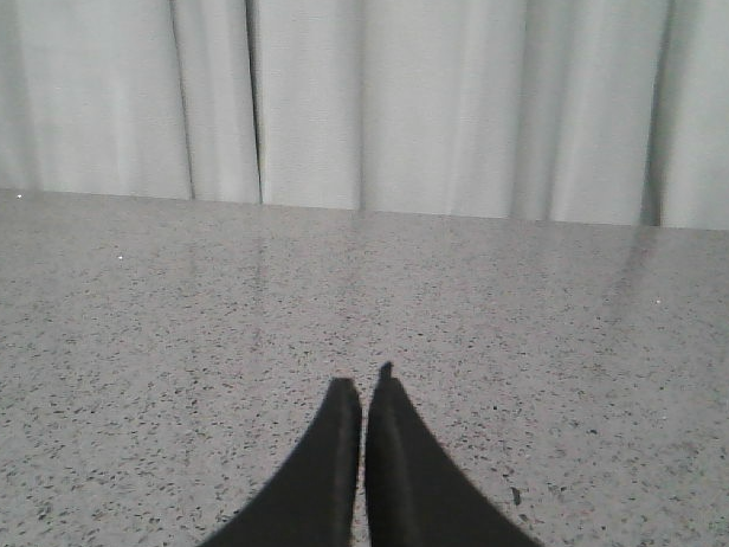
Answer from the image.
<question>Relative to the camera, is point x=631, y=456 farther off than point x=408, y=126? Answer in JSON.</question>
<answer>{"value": false}</answer>
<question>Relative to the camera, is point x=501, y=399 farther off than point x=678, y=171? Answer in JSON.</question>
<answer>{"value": false}</answer>
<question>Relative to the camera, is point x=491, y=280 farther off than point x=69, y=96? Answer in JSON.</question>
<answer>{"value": false}</answer>
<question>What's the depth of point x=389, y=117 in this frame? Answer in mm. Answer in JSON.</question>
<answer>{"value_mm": 603}</answer>
